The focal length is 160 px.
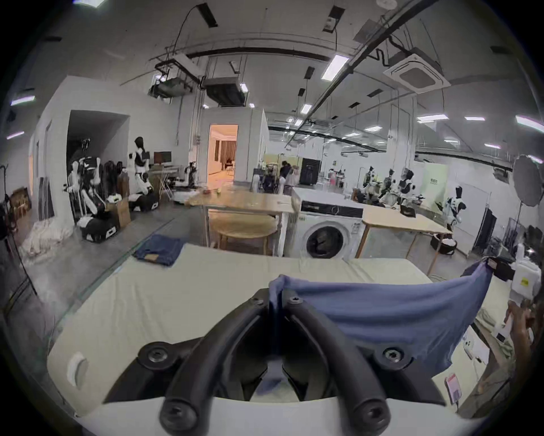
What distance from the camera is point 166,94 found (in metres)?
3.568

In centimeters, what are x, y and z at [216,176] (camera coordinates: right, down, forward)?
(-252.8, -190.9, 683.3)

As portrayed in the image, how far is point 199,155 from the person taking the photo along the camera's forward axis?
18.206ft

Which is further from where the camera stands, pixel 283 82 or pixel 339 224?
pixel 283 82

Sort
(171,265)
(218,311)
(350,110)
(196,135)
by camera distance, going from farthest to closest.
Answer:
1. (350,110)
2. (196,135)
3. (171,265)
4. (218,311)

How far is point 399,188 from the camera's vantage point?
3.372 m

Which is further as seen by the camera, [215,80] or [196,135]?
[196,135]

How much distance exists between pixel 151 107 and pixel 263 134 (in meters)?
4.434

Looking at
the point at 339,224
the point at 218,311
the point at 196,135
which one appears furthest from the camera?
the point at 196,135

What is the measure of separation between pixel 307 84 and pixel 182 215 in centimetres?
775.3

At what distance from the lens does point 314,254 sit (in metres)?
1.435

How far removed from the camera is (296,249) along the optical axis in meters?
1.389

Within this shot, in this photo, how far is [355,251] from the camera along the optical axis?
1435mm

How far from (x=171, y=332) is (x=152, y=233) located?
224.1 centimetres

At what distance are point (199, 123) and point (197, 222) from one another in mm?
4565

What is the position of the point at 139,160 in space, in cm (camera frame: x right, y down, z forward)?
(-264.9, -115.5, 238.4)

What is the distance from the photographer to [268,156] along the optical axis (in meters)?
7.107

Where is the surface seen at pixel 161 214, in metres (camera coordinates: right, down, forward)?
(-2.227, -0.083, 2.747)

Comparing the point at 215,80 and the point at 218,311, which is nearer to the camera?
the point at 218,311

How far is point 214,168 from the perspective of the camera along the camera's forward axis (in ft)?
22.026

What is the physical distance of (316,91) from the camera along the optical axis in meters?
6.339

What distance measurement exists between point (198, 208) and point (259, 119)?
4.092 m

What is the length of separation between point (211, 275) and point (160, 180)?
398.4cm
